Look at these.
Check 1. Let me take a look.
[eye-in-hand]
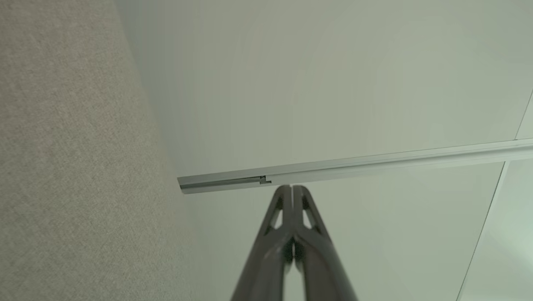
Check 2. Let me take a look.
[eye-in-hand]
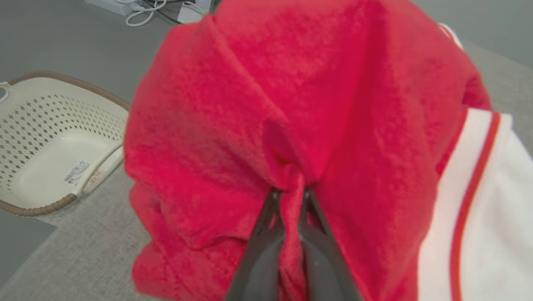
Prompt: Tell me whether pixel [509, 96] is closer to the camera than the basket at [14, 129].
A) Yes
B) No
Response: A)

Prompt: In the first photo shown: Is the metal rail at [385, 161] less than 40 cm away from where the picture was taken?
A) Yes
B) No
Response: B)

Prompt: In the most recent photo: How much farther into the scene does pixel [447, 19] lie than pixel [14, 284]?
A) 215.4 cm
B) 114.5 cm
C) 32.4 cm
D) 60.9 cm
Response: C)

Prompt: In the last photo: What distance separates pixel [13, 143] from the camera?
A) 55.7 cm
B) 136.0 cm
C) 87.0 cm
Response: A)

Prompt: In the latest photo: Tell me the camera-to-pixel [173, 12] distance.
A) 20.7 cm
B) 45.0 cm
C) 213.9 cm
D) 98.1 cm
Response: D)

